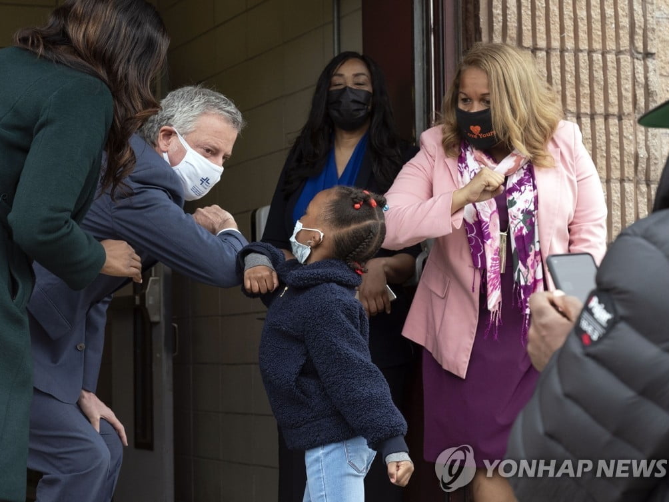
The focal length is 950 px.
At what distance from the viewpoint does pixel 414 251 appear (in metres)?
3.44

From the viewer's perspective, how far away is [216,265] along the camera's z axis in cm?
278

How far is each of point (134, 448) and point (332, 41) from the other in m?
2.29

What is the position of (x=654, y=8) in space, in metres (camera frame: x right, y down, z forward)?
(1.24, -0.94, 3.69)

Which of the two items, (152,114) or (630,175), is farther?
(630,175)

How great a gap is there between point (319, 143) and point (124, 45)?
59.5 inches

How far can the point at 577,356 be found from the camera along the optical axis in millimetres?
1253

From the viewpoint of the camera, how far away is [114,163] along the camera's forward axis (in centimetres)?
224

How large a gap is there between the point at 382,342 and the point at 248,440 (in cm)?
209

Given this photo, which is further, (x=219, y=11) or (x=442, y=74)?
(x=219, y=11)

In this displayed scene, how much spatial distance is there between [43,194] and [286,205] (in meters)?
1.75

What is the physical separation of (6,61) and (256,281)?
3.31 feet

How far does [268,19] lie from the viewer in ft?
16.8

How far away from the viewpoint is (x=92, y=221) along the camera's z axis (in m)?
2.71

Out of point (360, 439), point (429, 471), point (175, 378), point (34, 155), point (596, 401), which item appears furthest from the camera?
point (175, 378)

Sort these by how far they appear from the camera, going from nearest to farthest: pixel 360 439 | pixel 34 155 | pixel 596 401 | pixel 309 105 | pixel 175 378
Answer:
pixel 596 401, pixel 34 155, pixel 360 439, pixel 309 105, pixel 175 378

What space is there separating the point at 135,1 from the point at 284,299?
964mm

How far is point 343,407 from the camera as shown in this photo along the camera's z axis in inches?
101

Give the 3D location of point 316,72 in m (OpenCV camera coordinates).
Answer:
(-0.09, -0.88, 4.69)

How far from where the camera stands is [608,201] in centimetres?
354

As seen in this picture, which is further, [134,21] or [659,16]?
[659,16]

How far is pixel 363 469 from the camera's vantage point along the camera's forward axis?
2685mm

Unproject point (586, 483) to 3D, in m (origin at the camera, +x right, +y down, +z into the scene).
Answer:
(0.34, 0.32, 1.30)
